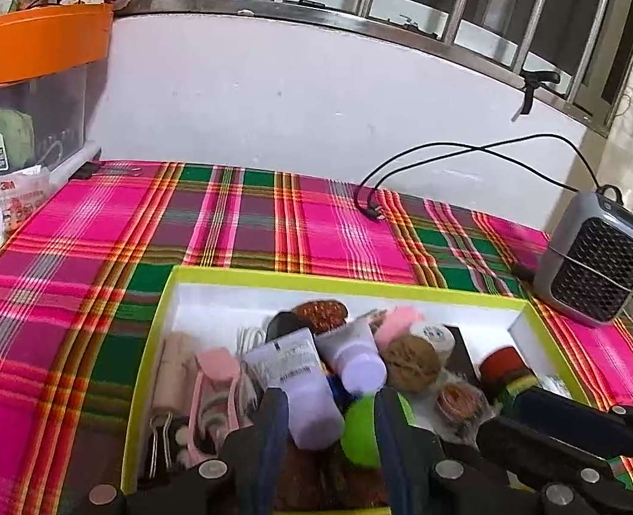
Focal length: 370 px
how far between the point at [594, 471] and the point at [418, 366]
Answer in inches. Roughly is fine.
4 in.
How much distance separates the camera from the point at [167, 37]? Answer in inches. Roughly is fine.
17 in.
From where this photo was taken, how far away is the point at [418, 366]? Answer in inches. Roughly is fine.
7 in.
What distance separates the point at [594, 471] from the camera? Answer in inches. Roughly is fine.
3 in.
